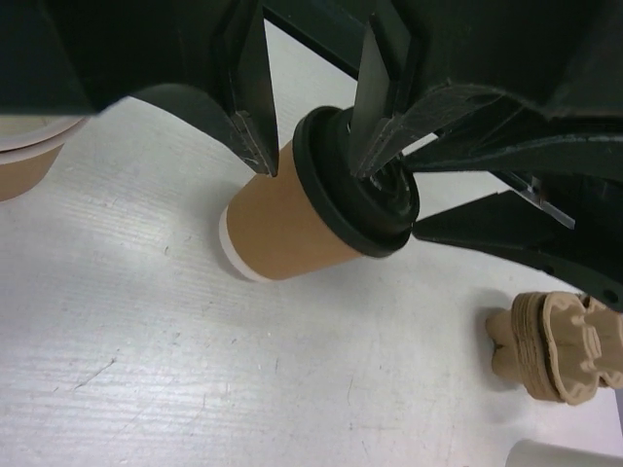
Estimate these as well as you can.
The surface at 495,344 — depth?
Approx. 42.2 centimetres

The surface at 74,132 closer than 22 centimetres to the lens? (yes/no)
Yes

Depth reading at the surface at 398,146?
Approx. 10.4 centimetres

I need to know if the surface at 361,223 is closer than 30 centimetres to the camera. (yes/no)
Yes

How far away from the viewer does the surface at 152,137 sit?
Approx. 24.4 centimetres

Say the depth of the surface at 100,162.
Approx. 22.2 centimetres

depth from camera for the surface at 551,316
Approx. 42.2 centimetres

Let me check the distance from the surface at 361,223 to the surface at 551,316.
Approx. 35.1 centimetres

